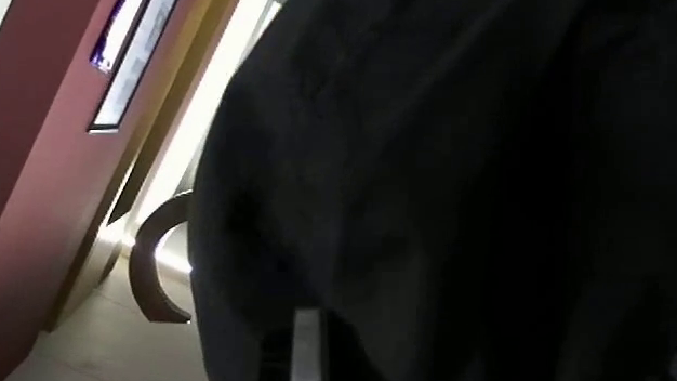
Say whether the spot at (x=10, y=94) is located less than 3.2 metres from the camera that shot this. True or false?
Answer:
true
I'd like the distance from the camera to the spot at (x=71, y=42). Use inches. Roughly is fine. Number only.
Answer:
67
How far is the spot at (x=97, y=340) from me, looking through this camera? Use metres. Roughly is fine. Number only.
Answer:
3.45
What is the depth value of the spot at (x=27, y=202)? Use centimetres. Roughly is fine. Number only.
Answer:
190
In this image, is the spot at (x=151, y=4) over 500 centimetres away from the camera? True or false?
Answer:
false
